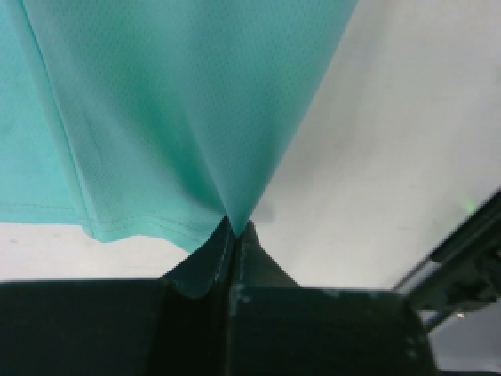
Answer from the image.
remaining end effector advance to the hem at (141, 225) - 1.5 cm
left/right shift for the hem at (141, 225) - left: 5.7 cm
